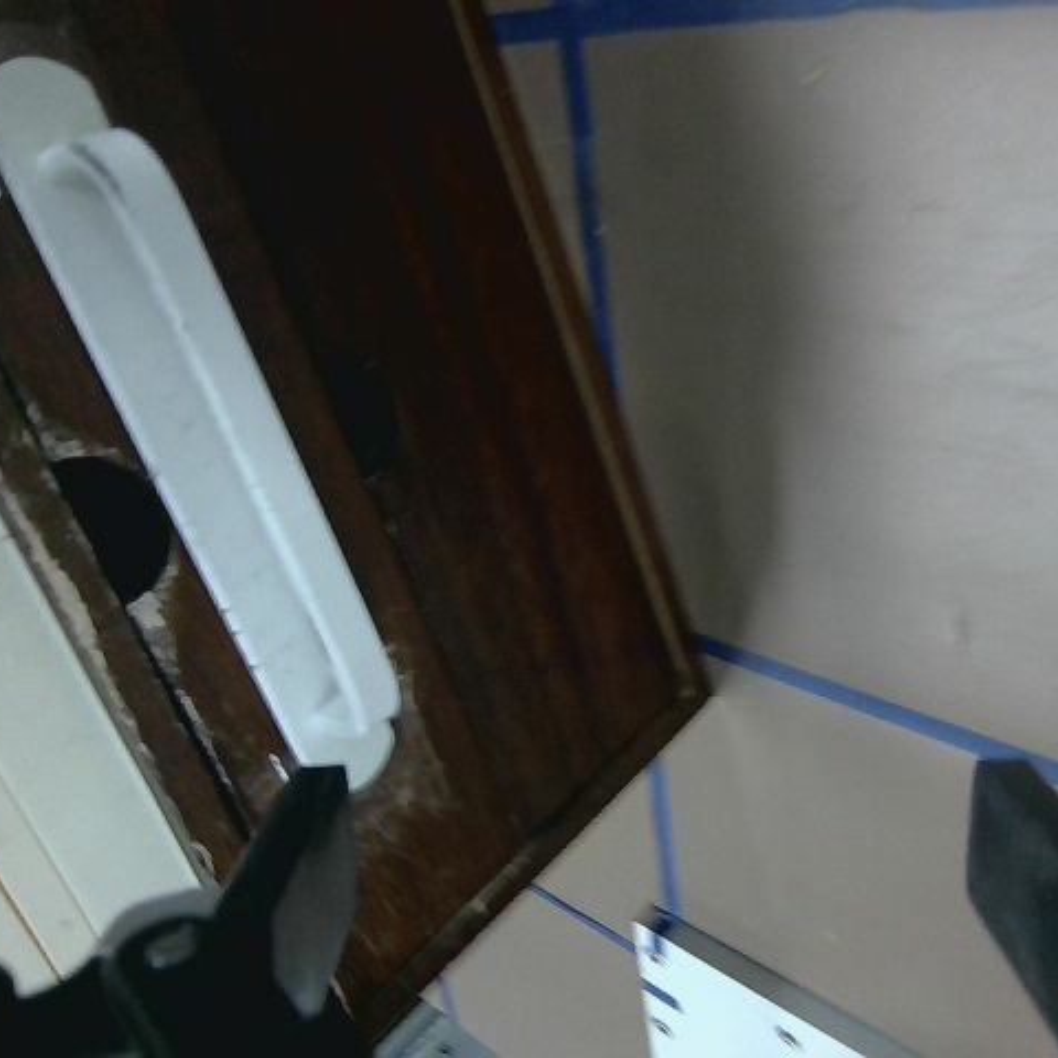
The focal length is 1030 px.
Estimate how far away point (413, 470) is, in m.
0.315
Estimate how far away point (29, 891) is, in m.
0.249
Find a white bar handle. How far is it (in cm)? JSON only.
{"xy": [98, 199], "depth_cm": 22.9}
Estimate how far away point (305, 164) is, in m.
0.289
